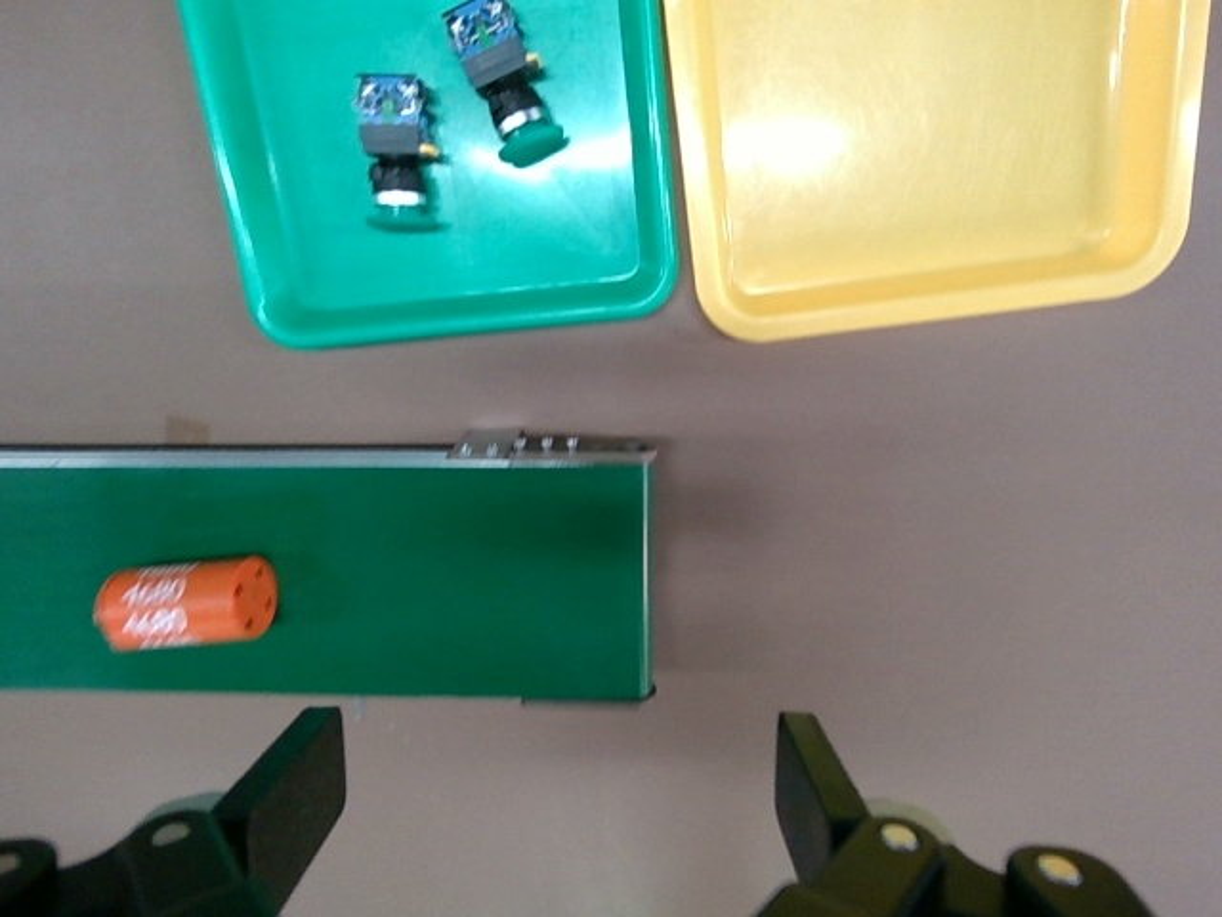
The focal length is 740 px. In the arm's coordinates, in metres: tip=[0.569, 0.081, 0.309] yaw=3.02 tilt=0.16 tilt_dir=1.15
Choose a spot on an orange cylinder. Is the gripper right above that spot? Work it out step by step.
Orange cylinder: pixel (210, 600)
Spot straight below the gripper: (613, 445)
Offset right in the picture ≈ -0.222 m
Offset up in the picture ≈ -0.079 m
Picture right, in the arm's axes = (cos(yaw), sin(yaw)) = (cos(3.02), sin(3.02)) = (-0.993, 0.121)
Picture up, in the arm's axes = (-sin(yaw), cos(yaw)) = (-0.121, -0.993)
Move = offset right × picture right + offset up × picture up = -0.222 × (-0.993, 0.121) + (-0.079) × (-0.121, -0.993) = (0.230, 0.052) m
New position = tip + move = (0.569, 0.081) + (0.230, 0.052) = (0.799, 0.133) m
Length of the move = √(0.230² + 0.052²) = 0.236 m
Lined up (within 0.02 m)? 0.236 ≥ 0.02, so no
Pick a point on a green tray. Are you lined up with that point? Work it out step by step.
Green tray: pixel (562, 239)
Spot straight below the gripper: (613, 445)
Offset right in the picture ≈ -0.031 m
Offset up in the picture ≈ 0.112 m
Picture right, in the arm's axes = (cos(yaw), sin(yaw)) = (cos(3.02), sin(3.02)) = (-0.993, 0.121)
Picture up, in the arm's axes = (-sin(yaw), cos(yaw)) = (-0.121, -0.993)
Move = offset right × picture right + offset up × picture up = -0.031 × (-0.993, 0.121) + 0.112 × (-0.121, -0.993) = (0.017, -0.115) m
New position = tip + move = (0.569, 0.081) + (0.017, -0.115) = (0.586, -0.034) m
Length of the move = √(0.017² + (-0.115)²) = 0.116 m
Lined up (within 0.02 m)? 0.116 ≥ 0.02, so no
